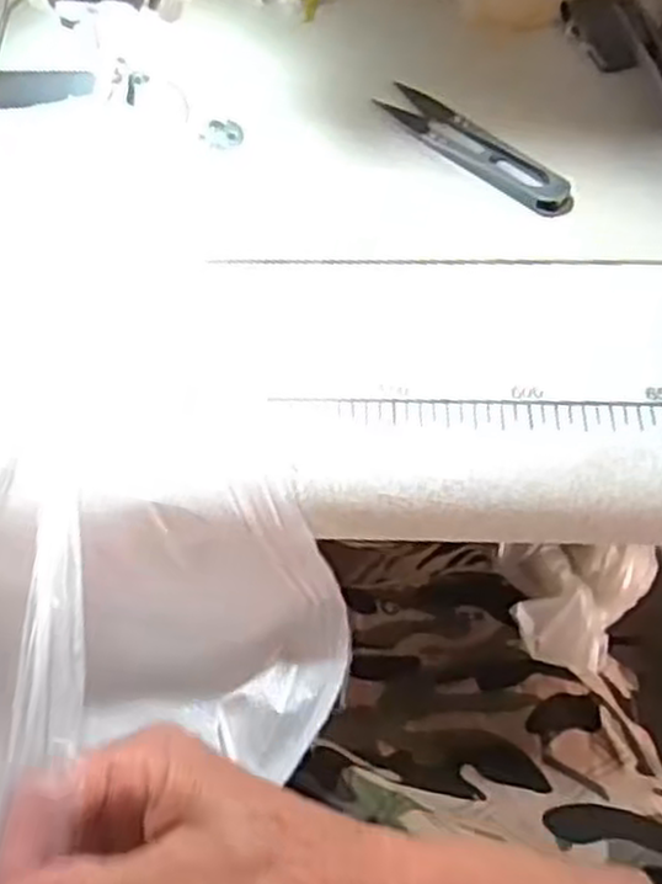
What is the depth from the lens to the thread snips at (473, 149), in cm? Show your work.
Edges: (376, 99), (563, 215)
Actual size parallel to the image plane: about 9.5 cm
Size in pixels = sqrt((563 - 376)^2 + (215 - 99)^2) = 220 px
Focal length: about 920 px
Depth = focal length * actual size / size in pixels = 920 * 9.5 / 220 = 39.7 cm
